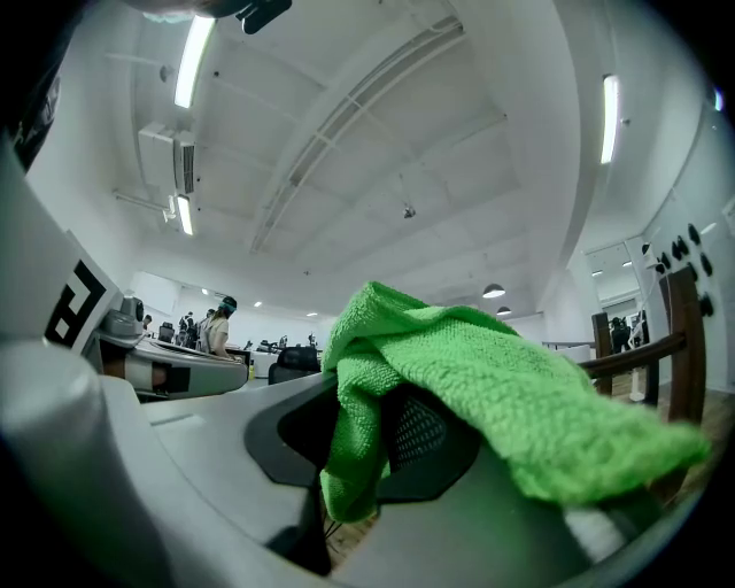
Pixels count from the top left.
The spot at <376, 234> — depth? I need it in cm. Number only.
409.7

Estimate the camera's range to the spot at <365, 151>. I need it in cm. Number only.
217.5

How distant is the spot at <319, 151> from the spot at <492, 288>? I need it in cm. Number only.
435.9

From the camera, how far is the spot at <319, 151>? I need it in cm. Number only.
199.8

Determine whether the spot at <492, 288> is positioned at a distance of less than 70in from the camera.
no

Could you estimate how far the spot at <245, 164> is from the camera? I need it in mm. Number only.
2117

